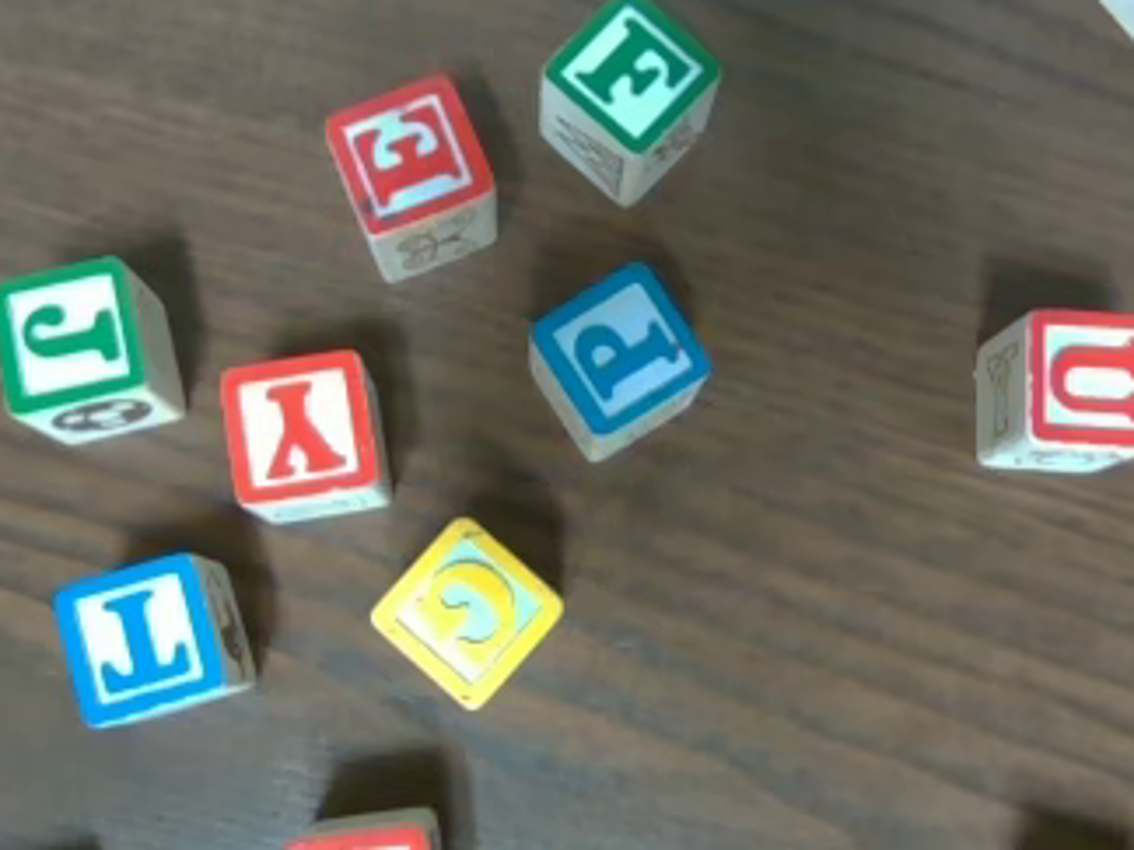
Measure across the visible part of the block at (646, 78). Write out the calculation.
Physical span ≈ 3.8 cm
Edge pixels: (568, 157), (689, 36)
Span in pixels = √((689 − 568)² + (157 − 36)²) = 171 px
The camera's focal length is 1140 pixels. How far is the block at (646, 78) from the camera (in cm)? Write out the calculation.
Depth = focal length × physical span / span in pixels = 1140 × 3.8 / 171 = 25.3 cm
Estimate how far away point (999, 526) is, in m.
0.28
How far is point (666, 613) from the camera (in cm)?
27.0
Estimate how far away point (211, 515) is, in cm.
26.9
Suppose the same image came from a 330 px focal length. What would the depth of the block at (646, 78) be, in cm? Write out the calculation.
Depth = focal length × physical span / span in pixels = 330 × 3.8 / 171 = 7.3 cm
